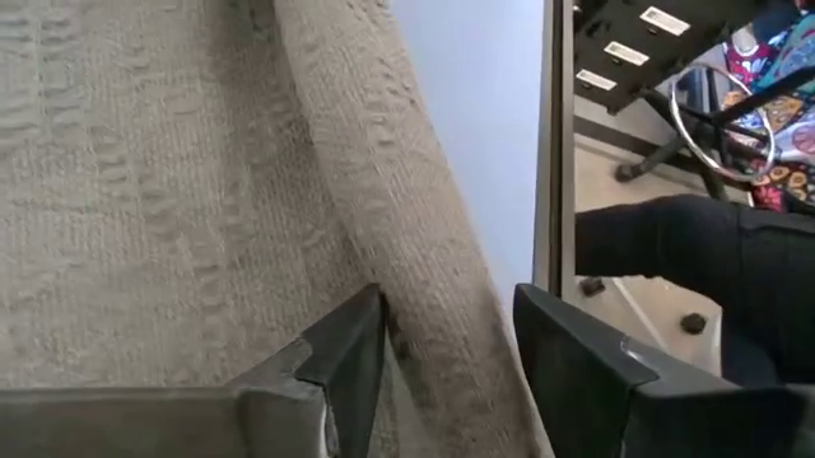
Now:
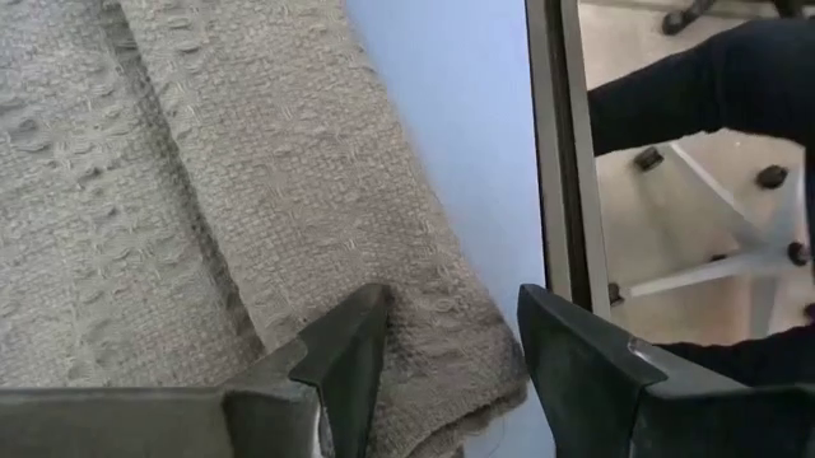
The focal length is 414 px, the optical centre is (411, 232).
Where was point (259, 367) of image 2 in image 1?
on the gripper
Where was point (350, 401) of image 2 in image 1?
on the gripper
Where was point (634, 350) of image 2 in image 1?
on the gripper
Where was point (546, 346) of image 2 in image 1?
on the gripper
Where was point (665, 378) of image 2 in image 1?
on the gripper
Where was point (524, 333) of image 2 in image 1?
on the gripper
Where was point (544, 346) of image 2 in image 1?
on the gripper
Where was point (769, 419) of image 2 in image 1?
on the gripper
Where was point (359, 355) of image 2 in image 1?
on the gripper
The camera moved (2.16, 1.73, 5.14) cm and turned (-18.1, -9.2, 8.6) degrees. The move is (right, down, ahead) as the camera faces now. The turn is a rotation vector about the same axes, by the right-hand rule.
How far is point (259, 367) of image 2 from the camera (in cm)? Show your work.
In image 1: it moves with the camera, so can't triangulate
Depth by eye ≈ 6.4 cm
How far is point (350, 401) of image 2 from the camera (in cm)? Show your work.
In image 1: it moves with the camera, so can't triangulate
Depth by eye ≈ 7.7 cm
